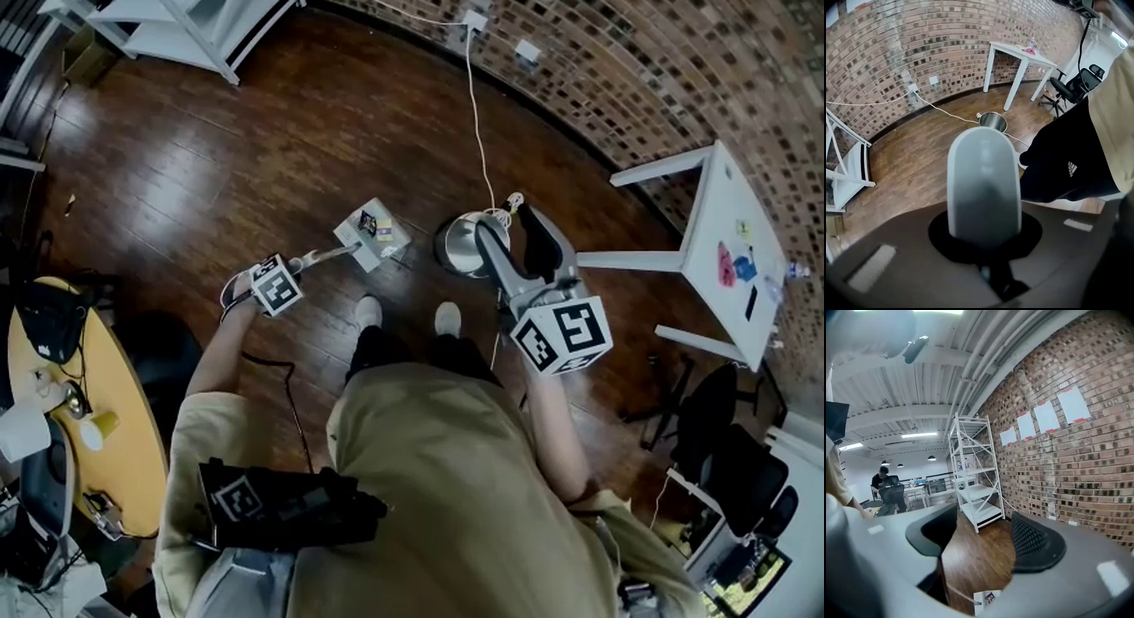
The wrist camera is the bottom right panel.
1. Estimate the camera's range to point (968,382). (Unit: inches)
approximately 47.3 in
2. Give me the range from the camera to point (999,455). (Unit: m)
approximately 1.482 m
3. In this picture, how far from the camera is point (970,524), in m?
approximately 1.564 m
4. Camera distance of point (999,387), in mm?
approximately 1166 mm
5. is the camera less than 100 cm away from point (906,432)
no
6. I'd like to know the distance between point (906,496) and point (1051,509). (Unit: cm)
approximately 367.6 cm
